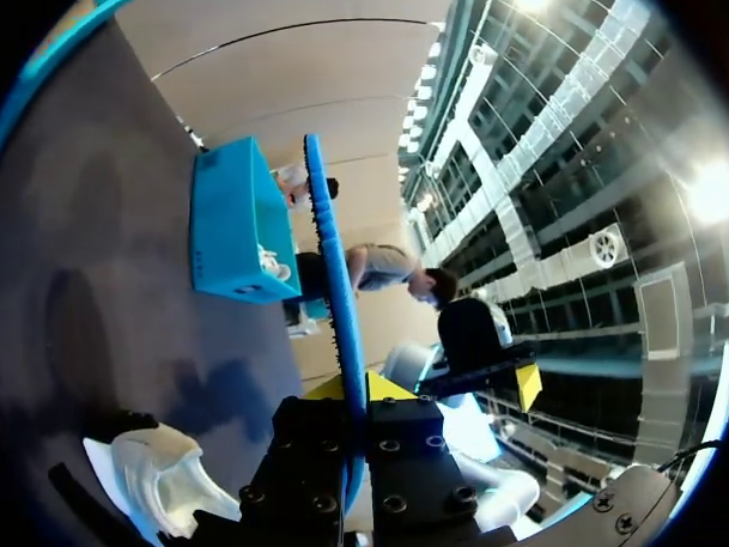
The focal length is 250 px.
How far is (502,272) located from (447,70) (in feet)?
15.18

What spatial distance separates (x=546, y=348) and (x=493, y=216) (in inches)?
125.71

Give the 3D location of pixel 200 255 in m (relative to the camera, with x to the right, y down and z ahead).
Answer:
(-0.293, -0.033, 0.385)

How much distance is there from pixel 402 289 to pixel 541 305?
3925 mm

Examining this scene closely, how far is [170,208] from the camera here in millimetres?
326

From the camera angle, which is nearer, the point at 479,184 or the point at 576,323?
the point at 576,323

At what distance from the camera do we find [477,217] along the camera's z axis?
5.04 m

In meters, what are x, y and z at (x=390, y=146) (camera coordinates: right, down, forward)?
(0.270, -1.290, 2.341)

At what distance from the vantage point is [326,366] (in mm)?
2297

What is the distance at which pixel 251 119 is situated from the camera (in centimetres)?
154.8

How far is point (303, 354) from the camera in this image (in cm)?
233.2

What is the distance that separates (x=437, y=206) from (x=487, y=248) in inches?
75.81

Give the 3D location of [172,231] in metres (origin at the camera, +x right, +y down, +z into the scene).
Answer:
(-0.319, -0.071, 0.330)

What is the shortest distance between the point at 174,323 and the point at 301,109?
1.89m

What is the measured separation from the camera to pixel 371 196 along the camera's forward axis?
2671mm

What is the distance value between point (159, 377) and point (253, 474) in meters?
0.29

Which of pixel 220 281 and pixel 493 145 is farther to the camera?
pixel 493 145

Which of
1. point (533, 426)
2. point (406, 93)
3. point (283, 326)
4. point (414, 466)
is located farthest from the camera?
point (533, 426)

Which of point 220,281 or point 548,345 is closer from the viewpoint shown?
point 220,281

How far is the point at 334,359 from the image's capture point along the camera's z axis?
2.33m

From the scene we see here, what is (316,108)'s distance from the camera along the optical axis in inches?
64.40

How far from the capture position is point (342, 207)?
2.68m

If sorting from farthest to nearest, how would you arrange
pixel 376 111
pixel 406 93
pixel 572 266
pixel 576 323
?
pixel 576 323 > pixel 572 266 > pixel 376 111 > pixel 406 93
